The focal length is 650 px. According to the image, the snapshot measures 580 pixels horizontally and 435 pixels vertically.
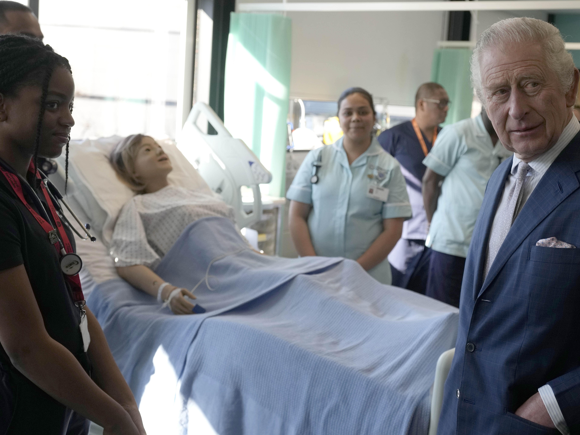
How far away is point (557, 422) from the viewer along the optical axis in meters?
1.05

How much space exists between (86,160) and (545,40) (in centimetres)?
221

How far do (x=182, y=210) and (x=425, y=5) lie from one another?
1947 millimetres

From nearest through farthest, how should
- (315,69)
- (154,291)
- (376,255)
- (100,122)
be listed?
1. (154,291)
2. (376,255)
3. (100,122)
4. (315,69)

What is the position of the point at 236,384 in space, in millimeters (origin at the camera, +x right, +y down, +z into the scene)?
(-161, 510, 1966)

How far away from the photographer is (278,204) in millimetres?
4269

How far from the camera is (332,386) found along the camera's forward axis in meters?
1.78

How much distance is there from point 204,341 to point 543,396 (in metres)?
1.22

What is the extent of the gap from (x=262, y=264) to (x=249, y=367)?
70cm

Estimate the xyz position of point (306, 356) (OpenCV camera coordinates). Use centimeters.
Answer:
(5, 40, 186)

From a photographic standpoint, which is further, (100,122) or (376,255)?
(100,122)

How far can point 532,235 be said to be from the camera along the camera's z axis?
1104 mm

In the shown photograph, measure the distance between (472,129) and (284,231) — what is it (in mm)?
2179

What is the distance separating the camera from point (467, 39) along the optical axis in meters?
7.14

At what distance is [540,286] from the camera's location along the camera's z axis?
3.51 feet

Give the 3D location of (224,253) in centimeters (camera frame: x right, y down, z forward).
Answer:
(-26, 14, 262)

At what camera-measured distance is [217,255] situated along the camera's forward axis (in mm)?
2594

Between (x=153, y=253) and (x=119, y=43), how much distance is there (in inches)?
92.3

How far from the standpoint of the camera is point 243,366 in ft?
6.43

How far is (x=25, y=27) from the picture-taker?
80.5 inches

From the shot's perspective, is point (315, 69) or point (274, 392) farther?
point (315, 69)

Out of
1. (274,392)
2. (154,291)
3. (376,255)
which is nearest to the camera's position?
(274,392)

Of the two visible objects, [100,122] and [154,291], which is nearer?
[154,291]
